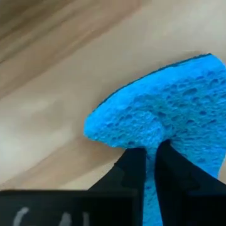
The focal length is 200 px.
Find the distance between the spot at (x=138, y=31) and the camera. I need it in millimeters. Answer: 75
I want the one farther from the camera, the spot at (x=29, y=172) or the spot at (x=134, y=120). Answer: spot at (x=29, y=172)
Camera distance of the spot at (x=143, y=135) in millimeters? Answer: 86
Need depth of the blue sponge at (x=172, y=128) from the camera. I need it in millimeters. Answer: 87
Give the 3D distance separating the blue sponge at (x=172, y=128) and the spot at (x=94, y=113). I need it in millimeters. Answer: 35
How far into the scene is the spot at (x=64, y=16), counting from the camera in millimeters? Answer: 73
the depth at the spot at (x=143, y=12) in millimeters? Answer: 72
